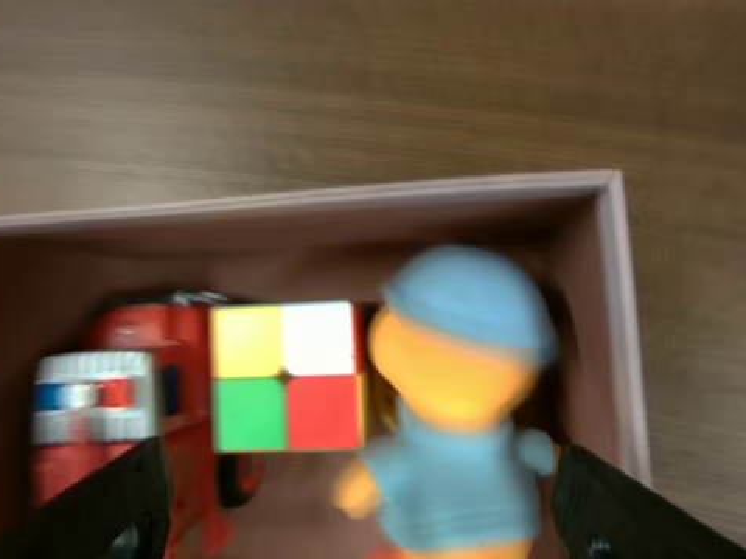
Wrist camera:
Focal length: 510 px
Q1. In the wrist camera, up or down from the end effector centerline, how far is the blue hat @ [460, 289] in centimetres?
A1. 0.8 cm up

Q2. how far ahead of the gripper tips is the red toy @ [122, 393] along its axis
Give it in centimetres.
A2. about 5.4 cm

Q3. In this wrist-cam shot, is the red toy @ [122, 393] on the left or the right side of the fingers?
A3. left

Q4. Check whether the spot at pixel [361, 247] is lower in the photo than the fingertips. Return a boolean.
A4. false

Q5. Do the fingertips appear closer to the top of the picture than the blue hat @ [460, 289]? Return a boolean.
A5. false

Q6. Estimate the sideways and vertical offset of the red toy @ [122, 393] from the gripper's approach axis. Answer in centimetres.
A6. 7.8 cm left; 2.6 cm down

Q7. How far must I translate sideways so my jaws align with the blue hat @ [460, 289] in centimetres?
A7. 2.5 cm right

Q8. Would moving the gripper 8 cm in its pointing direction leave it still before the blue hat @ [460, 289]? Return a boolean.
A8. false

